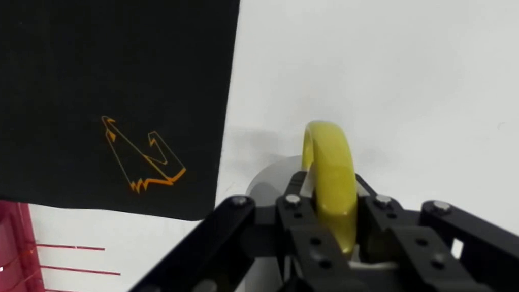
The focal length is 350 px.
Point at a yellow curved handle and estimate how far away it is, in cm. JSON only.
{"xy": [329, 144], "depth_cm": 15.1}
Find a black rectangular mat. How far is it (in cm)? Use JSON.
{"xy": [79, 60], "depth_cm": 20.9}
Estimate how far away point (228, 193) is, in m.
0.26
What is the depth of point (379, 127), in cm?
22.9
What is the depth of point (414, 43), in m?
0.20
